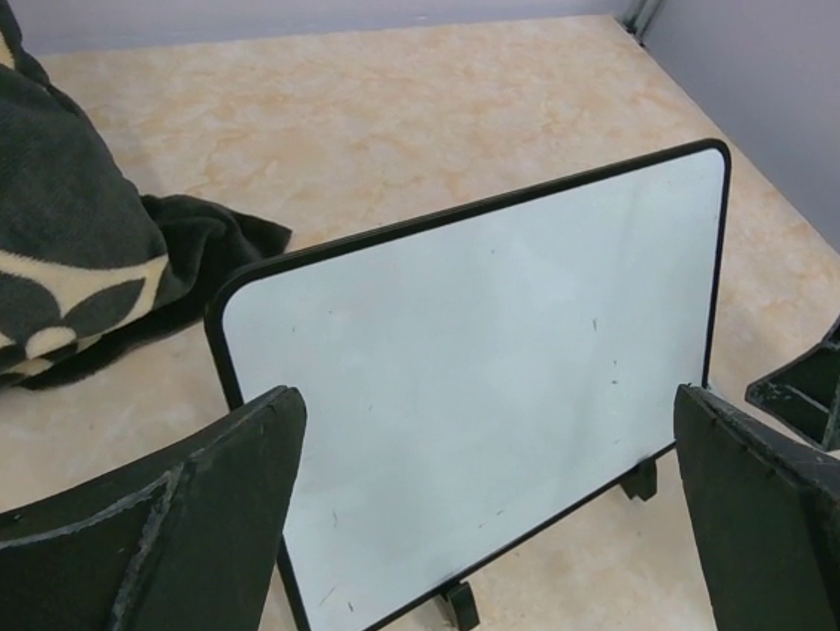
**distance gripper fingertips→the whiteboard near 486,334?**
About 0.159m straight-line.

